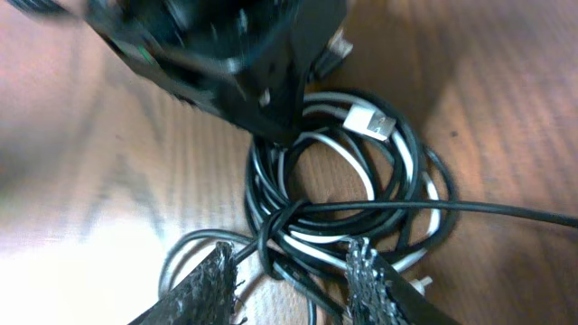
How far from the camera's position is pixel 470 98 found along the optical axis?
0.624 ft

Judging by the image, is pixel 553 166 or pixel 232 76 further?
pixel 553 166

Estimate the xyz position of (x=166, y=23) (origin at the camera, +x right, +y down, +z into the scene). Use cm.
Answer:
(-3.5, -4.1, 8.6)

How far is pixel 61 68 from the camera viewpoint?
0.25 m

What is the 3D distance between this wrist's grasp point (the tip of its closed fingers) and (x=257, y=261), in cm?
8.4

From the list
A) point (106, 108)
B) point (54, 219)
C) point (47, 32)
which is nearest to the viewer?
point (54, 219)

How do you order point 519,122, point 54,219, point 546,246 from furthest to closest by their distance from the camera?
1. point 54,219
2. point 519,122
3. point 546,246

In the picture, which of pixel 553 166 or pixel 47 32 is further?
pixel 47 32

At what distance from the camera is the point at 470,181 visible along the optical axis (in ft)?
0.56

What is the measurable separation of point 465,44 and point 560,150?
0.09 m

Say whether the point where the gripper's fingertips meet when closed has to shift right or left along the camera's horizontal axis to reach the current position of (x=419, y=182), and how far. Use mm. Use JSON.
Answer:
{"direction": "right", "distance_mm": 74}

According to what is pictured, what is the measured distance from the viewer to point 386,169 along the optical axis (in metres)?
0.18

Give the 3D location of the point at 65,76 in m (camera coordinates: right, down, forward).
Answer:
(-0.190, -0.073, 0.249)

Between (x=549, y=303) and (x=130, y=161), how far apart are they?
0.26 metres

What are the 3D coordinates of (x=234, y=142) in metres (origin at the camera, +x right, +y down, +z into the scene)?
(-0.036, -0.013, 0.204)

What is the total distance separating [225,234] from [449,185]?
137 mm

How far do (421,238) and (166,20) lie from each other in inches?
6.35

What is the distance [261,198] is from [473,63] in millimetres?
170

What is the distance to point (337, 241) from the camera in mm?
158

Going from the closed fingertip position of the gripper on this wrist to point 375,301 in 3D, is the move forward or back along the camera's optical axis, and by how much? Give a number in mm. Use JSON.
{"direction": "back", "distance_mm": 32}

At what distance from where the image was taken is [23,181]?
21.8cm

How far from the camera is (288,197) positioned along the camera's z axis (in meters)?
0.18

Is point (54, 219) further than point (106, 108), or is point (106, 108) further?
point (106, 108)

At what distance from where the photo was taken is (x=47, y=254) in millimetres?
195

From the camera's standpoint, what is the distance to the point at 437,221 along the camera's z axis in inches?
6.41

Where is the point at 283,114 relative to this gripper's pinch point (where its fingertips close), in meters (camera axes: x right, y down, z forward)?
(-0.001, -0.059, 0.057)

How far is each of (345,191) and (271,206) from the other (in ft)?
0.15
